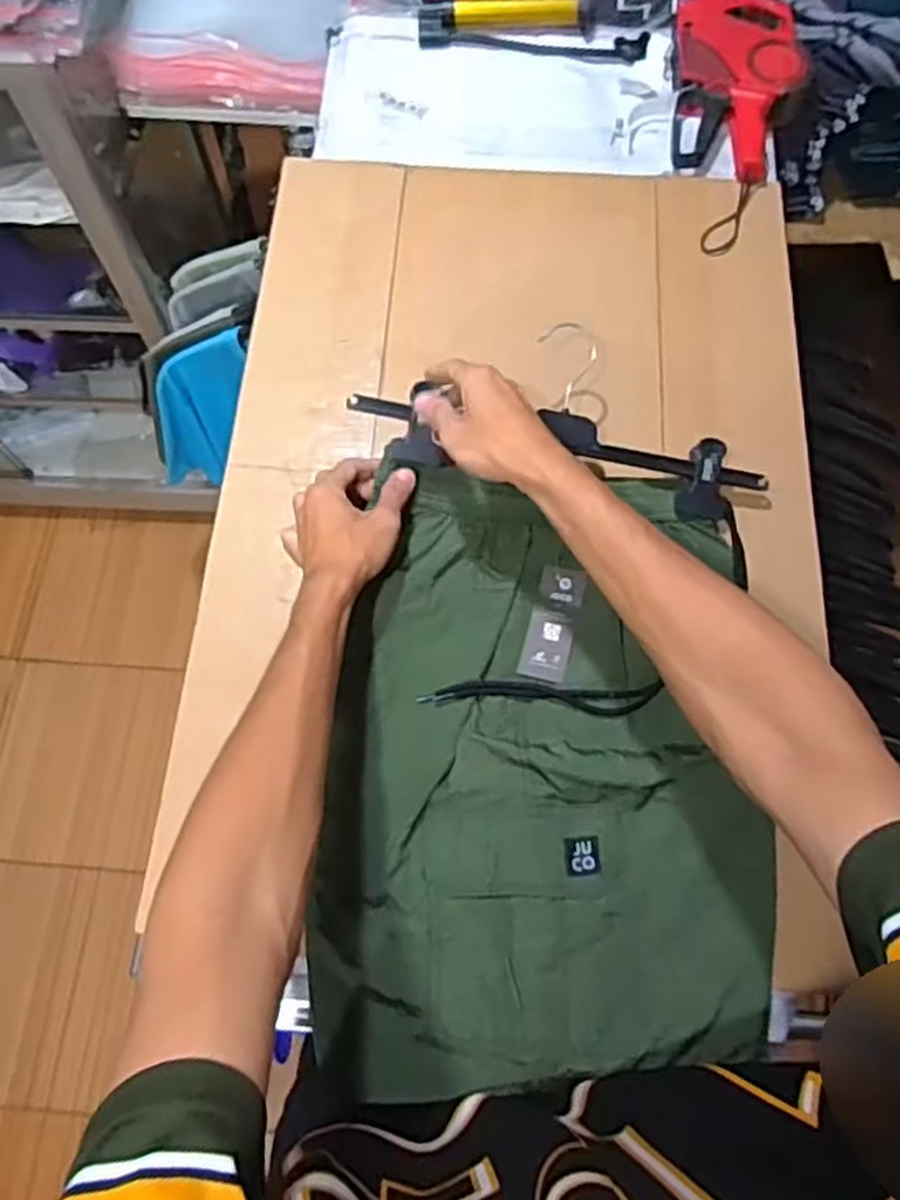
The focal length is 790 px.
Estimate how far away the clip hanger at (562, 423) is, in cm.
67.2
